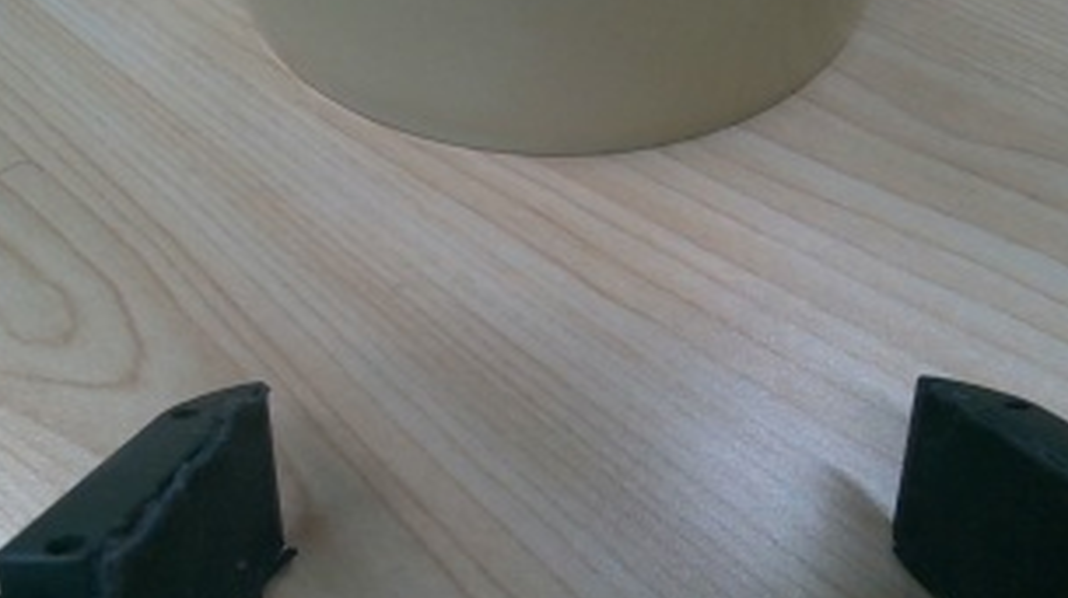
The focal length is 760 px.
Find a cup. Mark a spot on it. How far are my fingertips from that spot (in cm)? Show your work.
Where the fingertips would meet: at (584, 407), depth ≈ 11.2 cm
Cup: at (505, 47), depth ≈ 11.5 cm
Forward = object depth − fingertip depth = 11.5 − 11.2 = 0.3 cm
Right of the fingertips ≈ -1.2 cm
Down from the fingertips ≈ -5.4 cm
Distance = √(forward² + right² + down²) = √(0.3² + (-1.2)² + (-5.4)²) = 5.5 cm
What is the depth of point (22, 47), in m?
0.146
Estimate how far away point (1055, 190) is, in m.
0.129
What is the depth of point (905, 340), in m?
0.115
